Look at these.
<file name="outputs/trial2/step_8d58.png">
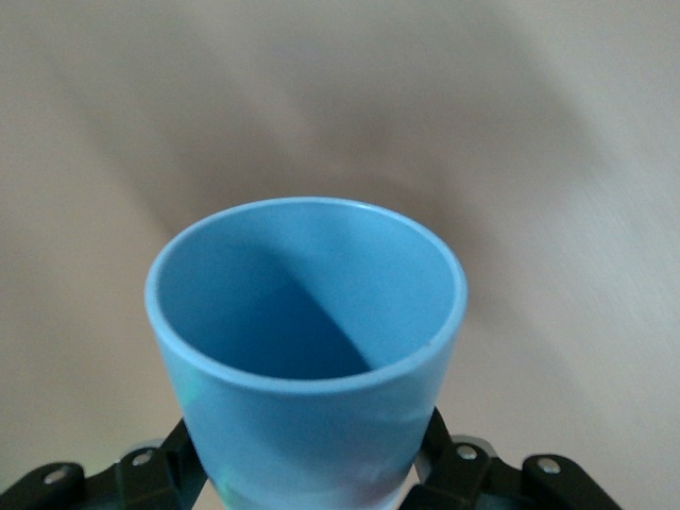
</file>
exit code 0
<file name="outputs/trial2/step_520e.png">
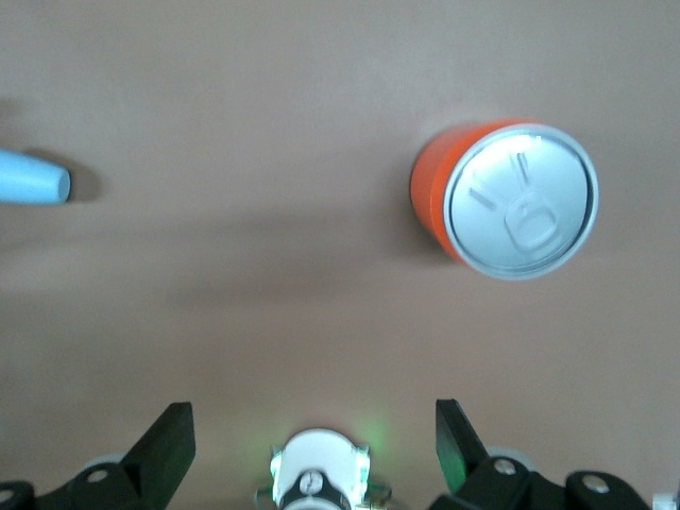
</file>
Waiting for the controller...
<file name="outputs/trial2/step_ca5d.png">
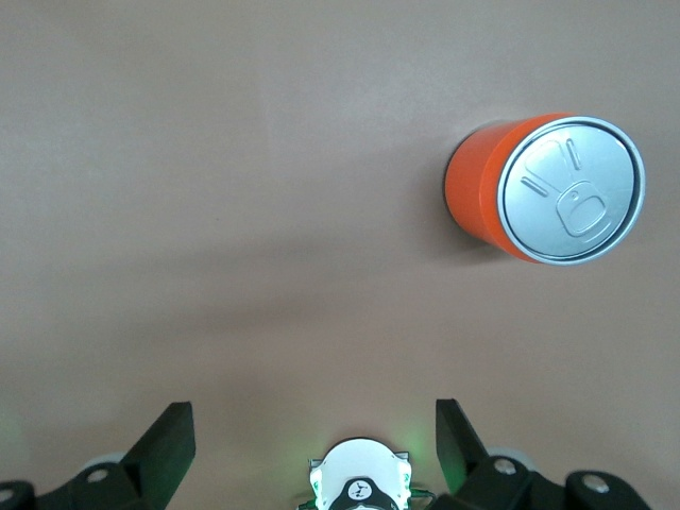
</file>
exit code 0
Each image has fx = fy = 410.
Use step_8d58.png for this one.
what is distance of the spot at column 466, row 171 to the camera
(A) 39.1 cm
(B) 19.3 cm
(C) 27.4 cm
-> B
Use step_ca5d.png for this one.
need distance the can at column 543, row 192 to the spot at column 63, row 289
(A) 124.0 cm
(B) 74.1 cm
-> B
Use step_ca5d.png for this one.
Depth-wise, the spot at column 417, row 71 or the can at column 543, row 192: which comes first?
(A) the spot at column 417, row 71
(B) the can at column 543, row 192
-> B
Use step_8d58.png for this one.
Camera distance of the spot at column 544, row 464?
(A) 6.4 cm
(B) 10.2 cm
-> B
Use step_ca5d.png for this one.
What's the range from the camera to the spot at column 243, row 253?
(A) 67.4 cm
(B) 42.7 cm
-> A
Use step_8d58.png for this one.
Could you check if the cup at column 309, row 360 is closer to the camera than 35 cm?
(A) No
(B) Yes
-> B
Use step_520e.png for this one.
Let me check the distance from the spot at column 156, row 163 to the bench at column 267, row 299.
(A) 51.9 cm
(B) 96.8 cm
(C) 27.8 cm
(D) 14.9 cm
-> C
